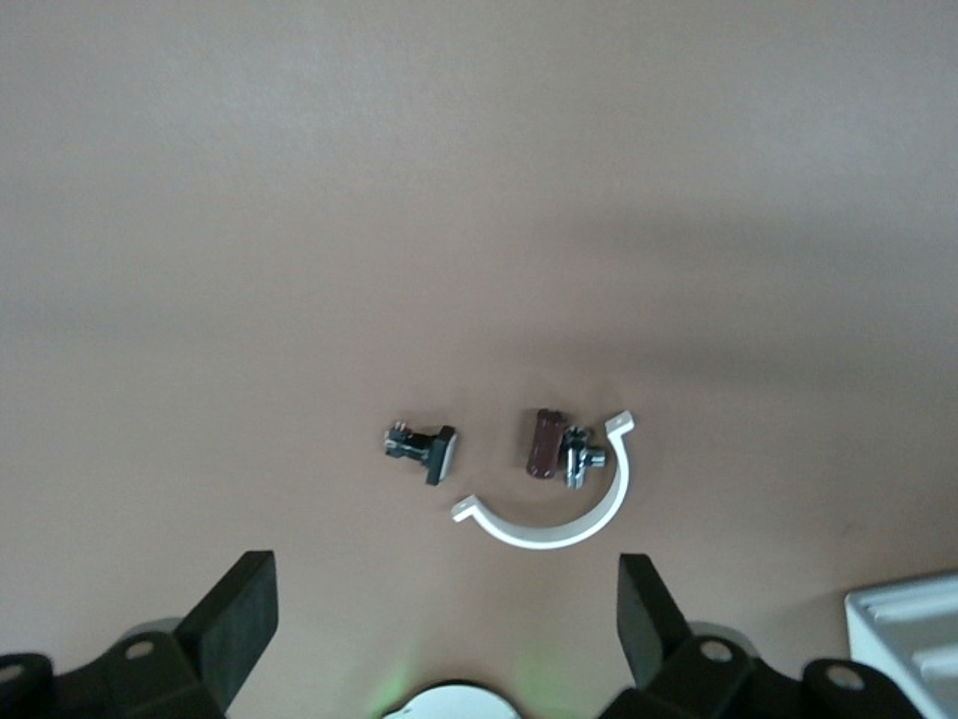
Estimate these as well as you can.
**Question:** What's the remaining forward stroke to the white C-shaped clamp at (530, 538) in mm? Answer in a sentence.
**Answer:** The approach-axis offset between the TCP and the white C-shaped clamp at (530, 538) is 408 mm.

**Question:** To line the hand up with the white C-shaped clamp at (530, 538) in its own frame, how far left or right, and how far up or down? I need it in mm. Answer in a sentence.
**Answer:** In the gripper's frame, pointing the fingers straight at the white C-shaped clamp at (530, 538) calls for a shift of 57 mm to the right and 148 mm down.

